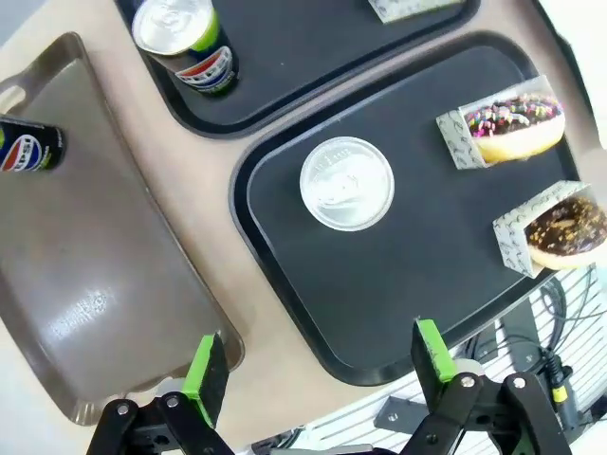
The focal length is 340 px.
### Estimate the true distance between the spare can at column 28, row 153 and the brown tray at column 105, row 285.
157 mm

### Along the viewing direction, how far away is the brown tray at column 105, row 285?
315 mm

### What's the straight distance from pixel column 109, row 103 over to pixel column 538, row 13?
483 mm

### Compute the depth of the spare can at column 28, row 153 in camera coordinates.
235 mm

### Is it more than 410 mm from the camera to pixel column 478, row 259?
no

